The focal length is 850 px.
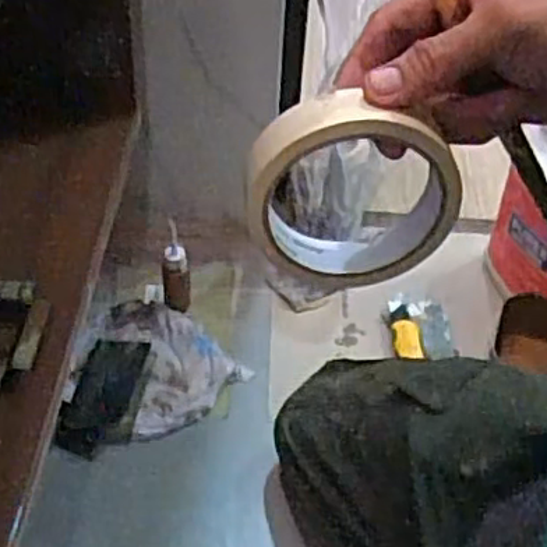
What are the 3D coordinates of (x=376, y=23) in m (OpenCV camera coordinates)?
(0.045, -0.110, 0.383)

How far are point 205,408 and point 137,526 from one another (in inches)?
6.15

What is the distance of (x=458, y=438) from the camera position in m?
0.61

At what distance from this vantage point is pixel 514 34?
35.1 centimetres

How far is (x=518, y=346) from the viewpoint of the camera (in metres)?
0.96

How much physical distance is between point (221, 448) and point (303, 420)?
0.15 meters

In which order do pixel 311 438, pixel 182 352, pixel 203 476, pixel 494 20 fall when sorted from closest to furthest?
pixel 494 20, pixel 311 438, pixel 203 476, pixel 182 352

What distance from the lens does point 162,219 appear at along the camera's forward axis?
111.4 cm

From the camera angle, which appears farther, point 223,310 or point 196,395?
point 223,310

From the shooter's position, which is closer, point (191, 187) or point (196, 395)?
point (196, 395)

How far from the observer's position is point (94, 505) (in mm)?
815

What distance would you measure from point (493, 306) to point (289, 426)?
0.44 meters

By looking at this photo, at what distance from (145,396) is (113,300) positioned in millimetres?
157

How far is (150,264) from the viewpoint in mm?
1052

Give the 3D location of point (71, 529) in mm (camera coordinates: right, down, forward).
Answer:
(-190, 241, 791)

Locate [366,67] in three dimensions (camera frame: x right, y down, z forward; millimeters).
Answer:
(40, -90, 381)

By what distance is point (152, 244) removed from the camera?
3.658 ft

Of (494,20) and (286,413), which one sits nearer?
(494,20)

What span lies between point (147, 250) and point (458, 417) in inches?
23.28

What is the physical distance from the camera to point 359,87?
0.38 m

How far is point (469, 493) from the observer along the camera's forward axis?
22.78 inches

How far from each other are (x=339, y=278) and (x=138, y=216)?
712 mm

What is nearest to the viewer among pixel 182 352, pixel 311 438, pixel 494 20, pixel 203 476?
pixel 494 20
